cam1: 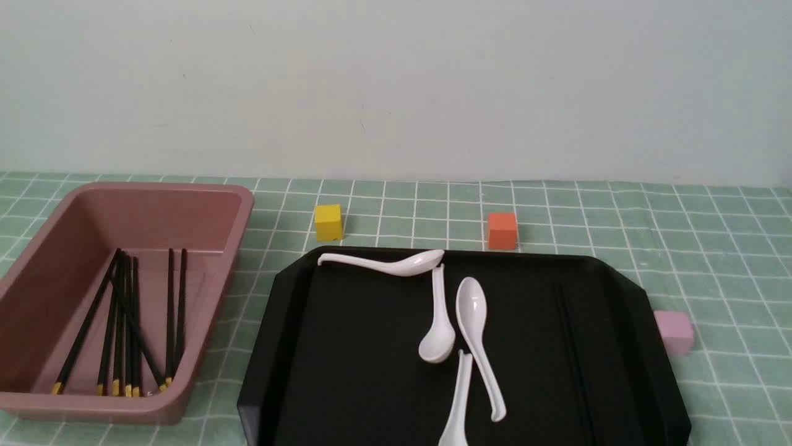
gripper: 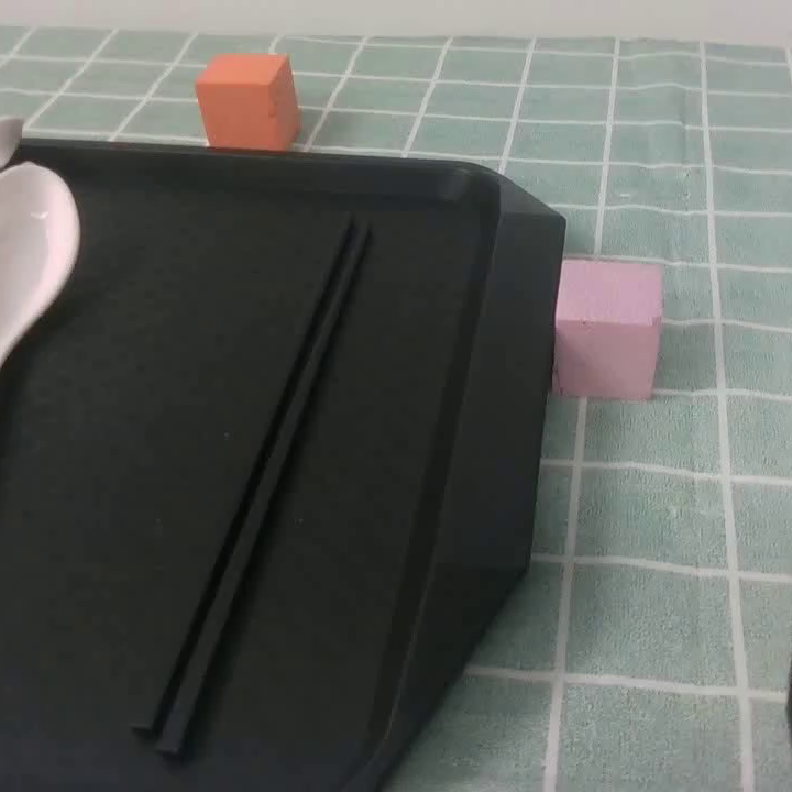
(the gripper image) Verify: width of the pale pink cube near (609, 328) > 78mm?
Nope
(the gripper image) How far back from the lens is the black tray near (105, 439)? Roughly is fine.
319mm
